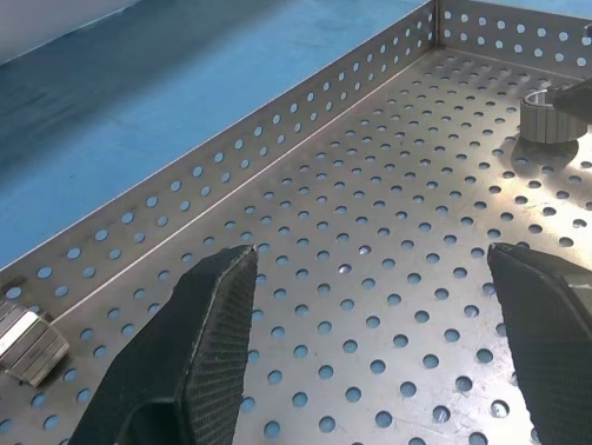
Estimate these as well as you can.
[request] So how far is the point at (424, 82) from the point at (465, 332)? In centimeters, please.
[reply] 21.3cm
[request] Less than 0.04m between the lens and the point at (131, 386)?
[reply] no
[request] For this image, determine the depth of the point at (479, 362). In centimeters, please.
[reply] 17.7cm
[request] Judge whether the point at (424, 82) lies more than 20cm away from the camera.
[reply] yes
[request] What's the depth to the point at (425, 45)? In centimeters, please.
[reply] 36.7cm
